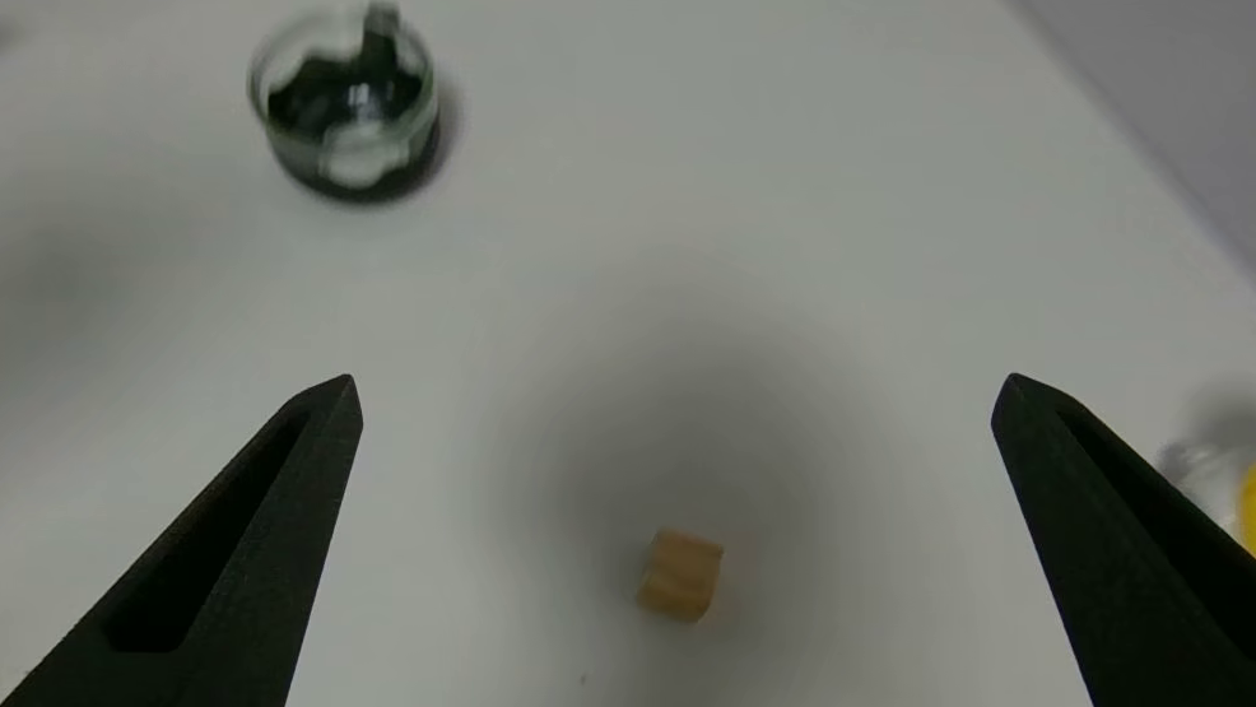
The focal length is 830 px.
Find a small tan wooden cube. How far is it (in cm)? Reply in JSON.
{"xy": [683, 561], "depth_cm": 30.3}
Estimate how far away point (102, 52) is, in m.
0.403
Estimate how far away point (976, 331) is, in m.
0.383
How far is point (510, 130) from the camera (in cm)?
40.5
